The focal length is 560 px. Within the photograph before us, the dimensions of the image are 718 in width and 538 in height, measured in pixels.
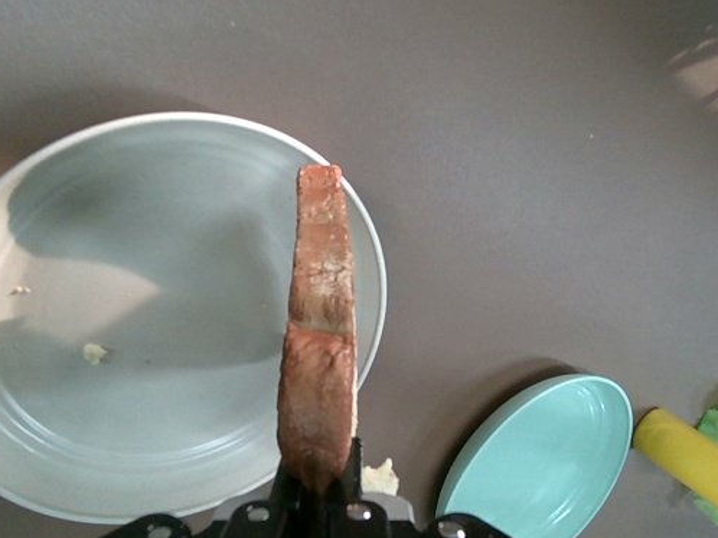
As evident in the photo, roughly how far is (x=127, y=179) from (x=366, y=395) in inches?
7.74

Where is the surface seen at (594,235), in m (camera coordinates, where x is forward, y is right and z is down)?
(0.405, 0.171, -0.024)

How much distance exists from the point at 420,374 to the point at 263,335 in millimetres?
122

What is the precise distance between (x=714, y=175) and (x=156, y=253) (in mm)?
434

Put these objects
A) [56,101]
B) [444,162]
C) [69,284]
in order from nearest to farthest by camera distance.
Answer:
[56,101]
[69,284]
[444,162]

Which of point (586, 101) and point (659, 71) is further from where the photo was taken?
point (659, 71)

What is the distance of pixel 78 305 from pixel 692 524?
0.780 m

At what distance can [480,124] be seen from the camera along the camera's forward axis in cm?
31.9

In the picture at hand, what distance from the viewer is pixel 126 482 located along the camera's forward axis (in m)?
0.281

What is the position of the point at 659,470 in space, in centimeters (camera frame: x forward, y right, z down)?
(60.3, 32.4, 21.8)

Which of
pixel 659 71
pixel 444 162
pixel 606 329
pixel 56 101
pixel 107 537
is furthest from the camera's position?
pixel 606 329

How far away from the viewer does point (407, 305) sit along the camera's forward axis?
1.125 feet

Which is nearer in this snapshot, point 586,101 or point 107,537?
point 107,537

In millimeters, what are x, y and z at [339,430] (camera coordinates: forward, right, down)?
(133, -5, 38)

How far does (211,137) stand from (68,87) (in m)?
0.058

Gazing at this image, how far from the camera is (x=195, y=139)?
0.783 ft

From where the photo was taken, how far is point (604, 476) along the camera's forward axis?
1.664 ft

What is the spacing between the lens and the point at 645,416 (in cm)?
54.3

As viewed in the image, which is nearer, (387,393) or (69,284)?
(69,284)

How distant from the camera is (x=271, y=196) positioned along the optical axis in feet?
0.888

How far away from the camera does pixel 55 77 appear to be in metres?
0.213

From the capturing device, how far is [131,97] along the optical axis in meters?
0.228

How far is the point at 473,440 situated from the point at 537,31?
275mm
